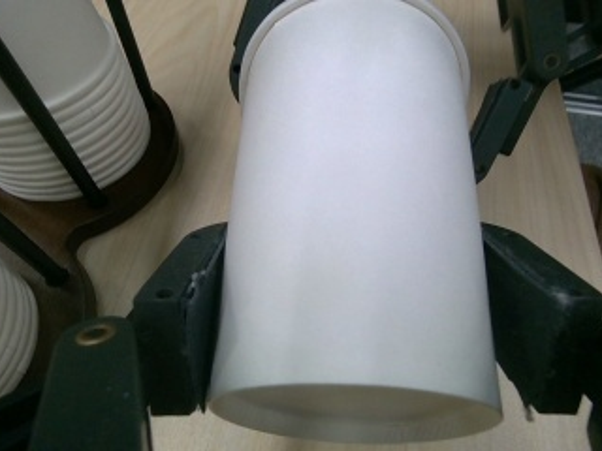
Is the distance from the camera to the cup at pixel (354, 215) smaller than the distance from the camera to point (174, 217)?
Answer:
Yes
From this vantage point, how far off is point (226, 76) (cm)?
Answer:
25.6 cm
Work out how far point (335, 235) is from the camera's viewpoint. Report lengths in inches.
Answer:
2.6 in
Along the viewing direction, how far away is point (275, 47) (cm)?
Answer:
9.1 cm
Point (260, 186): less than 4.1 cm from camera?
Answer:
No
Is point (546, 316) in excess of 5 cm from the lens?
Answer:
Yes
